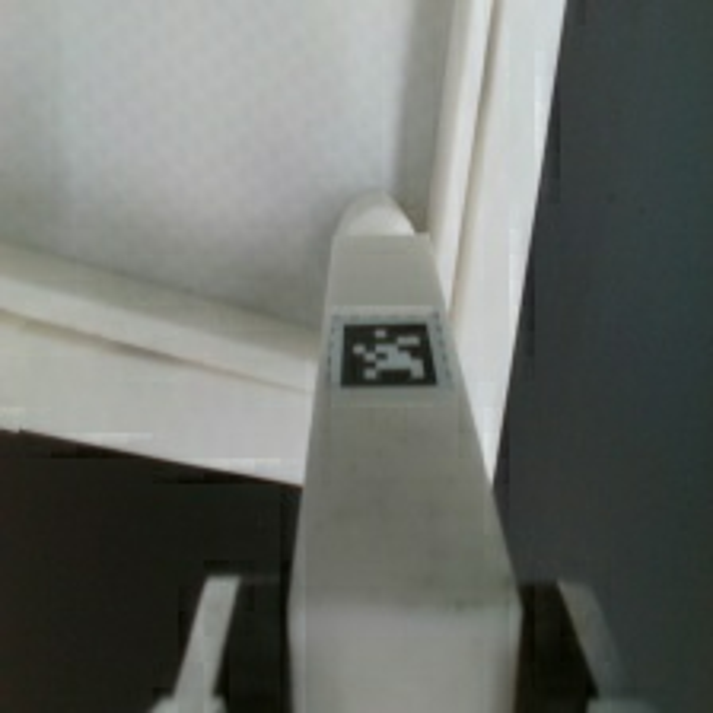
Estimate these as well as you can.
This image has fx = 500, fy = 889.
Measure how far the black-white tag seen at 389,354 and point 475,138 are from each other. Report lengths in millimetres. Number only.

86

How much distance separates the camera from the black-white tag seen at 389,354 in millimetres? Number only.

105

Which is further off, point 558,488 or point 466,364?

point 558,488

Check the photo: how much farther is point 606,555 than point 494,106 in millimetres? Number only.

67

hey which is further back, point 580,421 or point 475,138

point 580,421

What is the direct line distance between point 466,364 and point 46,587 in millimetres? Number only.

188

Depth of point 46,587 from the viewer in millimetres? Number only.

220

